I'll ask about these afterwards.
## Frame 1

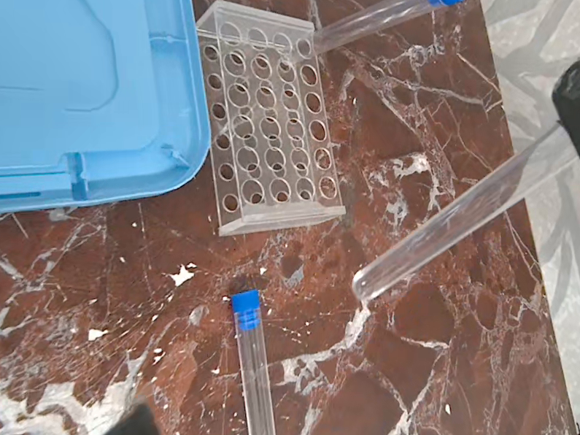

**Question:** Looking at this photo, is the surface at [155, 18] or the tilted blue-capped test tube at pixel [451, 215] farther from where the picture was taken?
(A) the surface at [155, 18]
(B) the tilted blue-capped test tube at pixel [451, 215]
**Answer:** A

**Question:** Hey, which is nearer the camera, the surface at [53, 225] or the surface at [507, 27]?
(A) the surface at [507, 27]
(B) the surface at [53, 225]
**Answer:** B

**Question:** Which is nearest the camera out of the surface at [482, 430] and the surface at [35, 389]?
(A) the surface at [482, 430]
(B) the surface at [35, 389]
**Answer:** B

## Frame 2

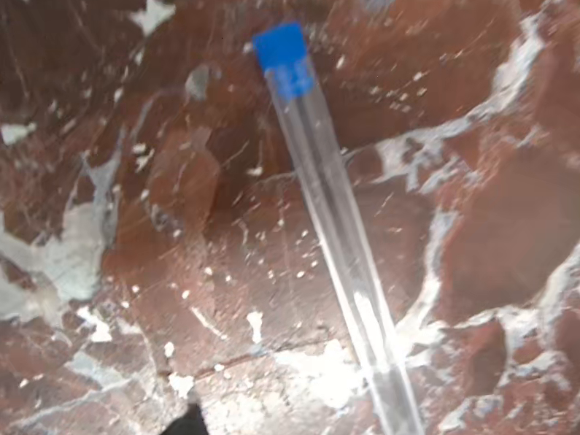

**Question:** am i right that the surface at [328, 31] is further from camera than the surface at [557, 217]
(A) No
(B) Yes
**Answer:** A

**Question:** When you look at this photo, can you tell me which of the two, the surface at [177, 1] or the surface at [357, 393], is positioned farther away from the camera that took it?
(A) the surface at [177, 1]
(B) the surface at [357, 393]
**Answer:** B

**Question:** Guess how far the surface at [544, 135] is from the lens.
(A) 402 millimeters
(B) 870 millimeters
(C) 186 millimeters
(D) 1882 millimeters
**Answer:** C

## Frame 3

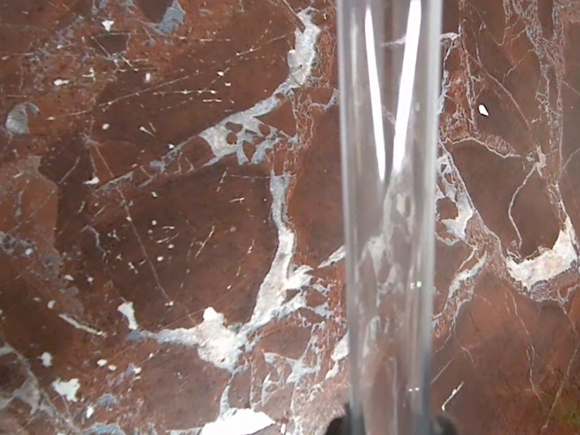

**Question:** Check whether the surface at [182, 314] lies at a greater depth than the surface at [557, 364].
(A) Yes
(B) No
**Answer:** B

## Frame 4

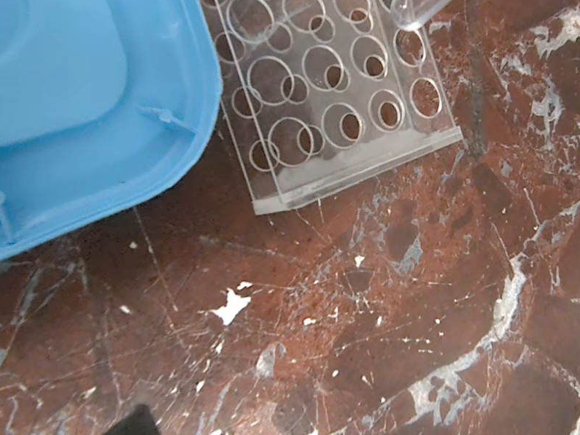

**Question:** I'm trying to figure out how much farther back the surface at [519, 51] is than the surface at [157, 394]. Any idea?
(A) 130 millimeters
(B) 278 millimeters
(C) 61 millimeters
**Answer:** C

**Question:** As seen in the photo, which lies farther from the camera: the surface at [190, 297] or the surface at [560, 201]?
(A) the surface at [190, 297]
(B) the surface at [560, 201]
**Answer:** B

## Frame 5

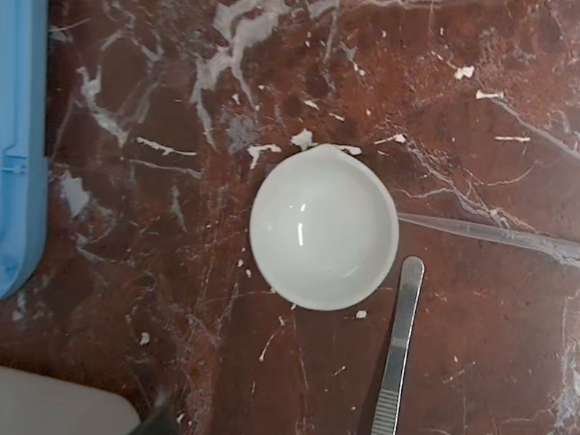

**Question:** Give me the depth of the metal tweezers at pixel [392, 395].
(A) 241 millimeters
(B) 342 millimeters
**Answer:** A

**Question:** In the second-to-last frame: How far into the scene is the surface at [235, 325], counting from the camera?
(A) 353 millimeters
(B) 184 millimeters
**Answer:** B

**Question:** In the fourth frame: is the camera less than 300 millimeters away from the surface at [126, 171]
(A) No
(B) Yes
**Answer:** B

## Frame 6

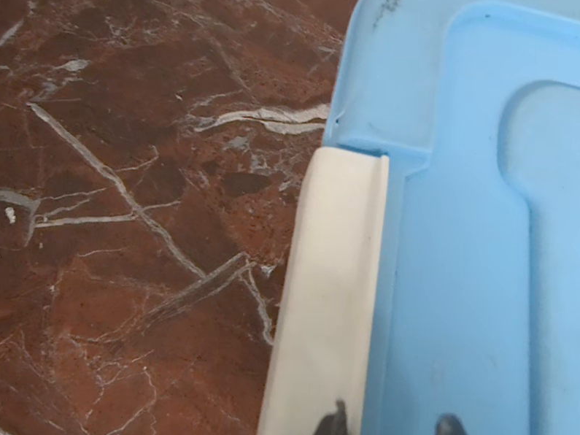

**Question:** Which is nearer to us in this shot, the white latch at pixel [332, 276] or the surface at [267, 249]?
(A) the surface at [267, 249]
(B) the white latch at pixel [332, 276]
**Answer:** B

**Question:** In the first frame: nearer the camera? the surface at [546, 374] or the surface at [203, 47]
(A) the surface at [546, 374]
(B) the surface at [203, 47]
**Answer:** B

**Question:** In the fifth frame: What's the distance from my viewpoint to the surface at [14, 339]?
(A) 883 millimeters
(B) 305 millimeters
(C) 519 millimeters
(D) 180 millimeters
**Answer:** B

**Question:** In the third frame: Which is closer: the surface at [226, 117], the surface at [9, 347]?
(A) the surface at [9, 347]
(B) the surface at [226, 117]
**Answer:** A

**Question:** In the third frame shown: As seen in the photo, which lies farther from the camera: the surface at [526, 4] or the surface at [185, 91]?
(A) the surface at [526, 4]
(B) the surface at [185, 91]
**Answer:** A

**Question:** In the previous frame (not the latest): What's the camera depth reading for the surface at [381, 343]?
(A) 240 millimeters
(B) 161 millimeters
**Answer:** A

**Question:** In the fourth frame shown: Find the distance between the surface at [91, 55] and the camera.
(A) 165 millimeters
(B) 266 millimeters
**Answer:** A

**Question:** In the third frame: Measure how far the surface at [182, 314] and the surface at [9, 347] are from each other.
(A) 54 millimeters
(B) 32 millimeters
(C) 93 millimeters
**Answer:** A

